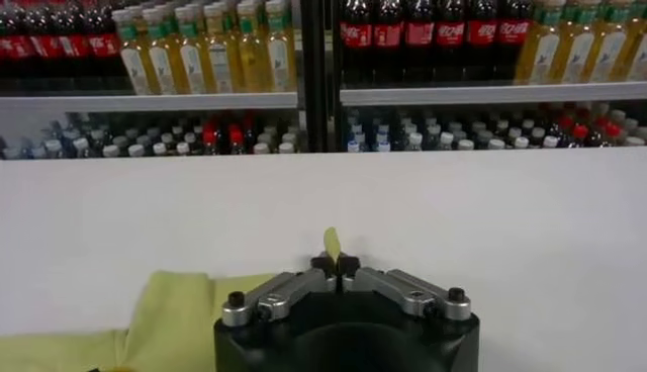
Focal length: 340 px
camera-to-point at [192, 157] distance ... 36.1 centimetres.
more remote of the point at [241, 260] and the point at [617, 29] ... The point at [617, 29].
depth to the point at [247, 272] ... 22.5 centimetres.
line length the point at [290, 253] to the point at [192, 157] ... 18.8 centimetres.
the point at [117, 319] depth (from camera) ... 19.6 centimetres.
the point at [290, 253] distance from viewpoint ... 24.0 centimetres.
